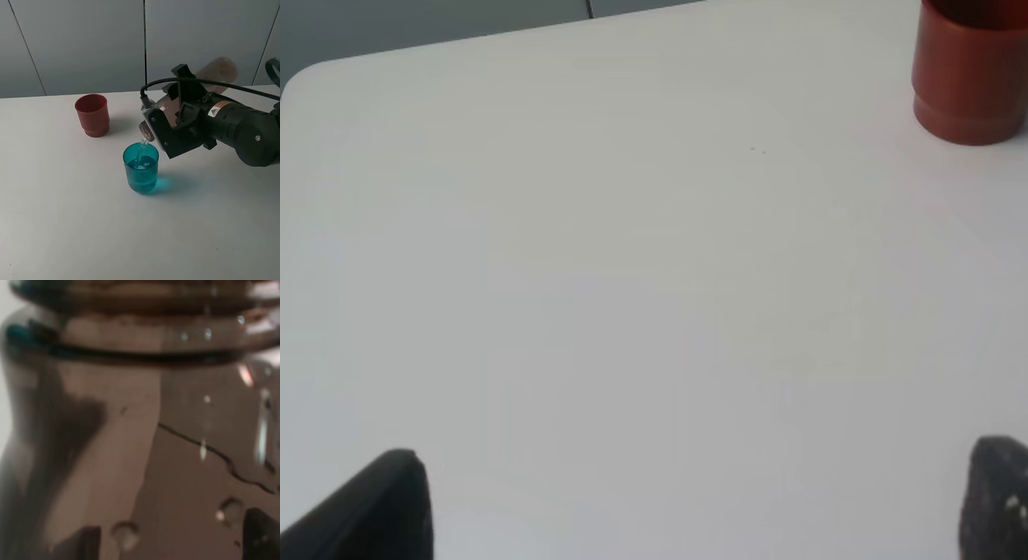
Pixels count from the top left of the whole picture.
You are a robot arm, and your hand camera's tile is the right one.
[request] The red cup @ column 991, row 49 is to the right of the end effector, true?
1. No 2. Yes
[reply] 2.
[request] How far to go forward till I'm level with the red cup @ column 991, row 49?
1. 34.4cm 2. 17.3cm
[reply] 1.
